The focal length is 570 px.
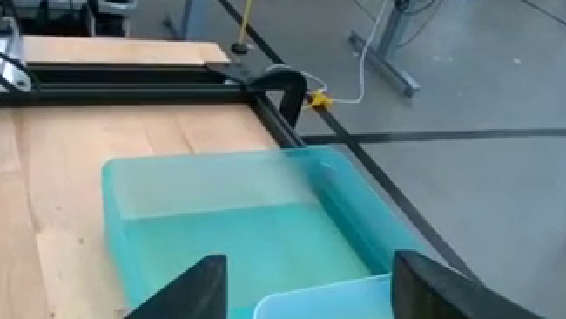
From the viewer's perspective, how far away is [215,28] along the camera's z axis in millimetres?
3290

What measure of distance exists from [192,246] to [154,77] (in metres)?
0.303

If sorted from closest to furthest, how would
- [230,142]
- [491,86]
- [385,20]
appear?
[230,142]
[385,20]
[491,86]

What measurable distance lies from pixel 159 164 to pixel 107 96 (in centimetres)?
20.7

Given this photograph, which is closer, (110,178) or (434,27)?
(110,178)

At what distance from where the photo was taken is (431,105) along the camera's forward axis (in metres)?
3.266

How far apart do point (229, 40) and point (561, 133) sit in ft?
6.820

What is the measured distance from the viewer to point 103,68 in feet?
2.347

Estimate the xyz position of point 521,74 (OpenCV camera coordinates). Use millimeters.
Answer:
(1678, -600, 4091)

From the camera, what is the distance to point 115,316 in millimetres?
438

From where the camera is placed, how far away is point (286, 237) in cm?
56.9

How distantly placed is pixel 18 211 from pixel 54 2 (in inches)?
80.08

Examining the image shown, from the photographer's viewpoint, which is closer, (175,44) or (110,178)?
(110,178)

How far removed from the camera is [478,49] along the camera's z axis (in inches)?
168.58

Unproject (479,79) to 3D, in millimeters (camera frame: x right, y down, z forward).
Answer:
(1284, -523, 3791)

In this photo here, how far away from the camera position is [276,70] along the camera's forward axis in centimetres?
78.3

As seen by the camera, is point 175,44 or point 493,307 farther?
point 175,44

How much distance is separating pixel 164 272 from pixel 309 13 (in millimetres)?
3696

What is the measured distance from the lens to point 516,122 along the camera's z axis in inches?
132.55

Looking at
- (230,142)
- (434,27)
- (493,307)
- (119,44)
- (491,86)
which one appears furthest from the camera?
(434,27)

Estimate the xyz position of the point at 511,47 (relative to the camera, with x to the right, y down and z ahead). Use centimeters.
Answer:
(177.3, -86.8, 452.6)

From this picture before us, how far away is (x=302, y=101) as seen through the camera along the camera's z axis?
32.75 inches

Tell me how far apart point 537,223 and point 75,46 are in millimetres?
2341
